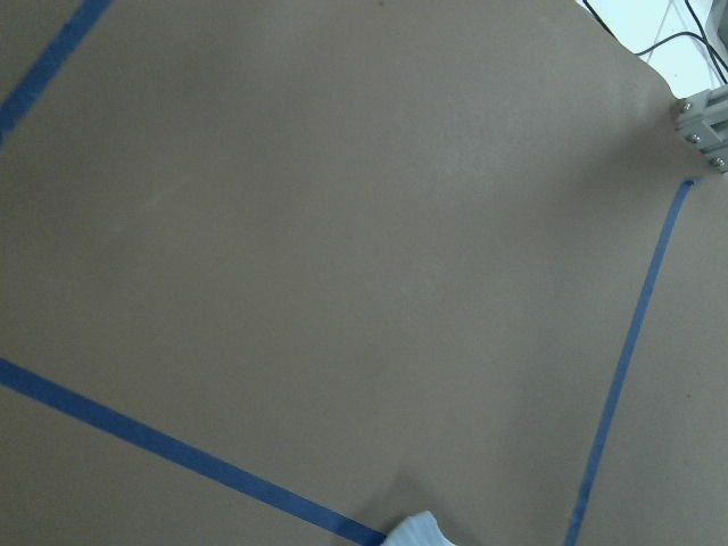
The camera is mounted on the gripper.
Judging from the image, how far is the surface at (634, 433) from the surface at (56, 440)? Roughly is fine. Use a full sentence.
The estimated distance from the surface at (56, 440) to the surface at (634, 433) is 36 cm.
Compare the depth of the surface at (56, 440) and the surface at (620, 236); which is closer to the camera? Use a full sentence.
Between the surface at (56, 440) and the surface at (620, 236), the one closer to the camera is the surface at (56, 440).
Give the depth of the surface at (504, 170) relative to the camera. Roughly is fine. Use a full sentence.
The surface at (504, 170) appears at a camera distance of 36 cm.
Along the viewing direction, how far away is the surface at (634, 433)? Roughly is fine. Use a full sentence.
From where the picture was taken, the surface at (634, 433) is about 38 cm away.
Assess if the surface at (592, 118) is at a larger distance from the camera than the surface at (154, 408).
yes
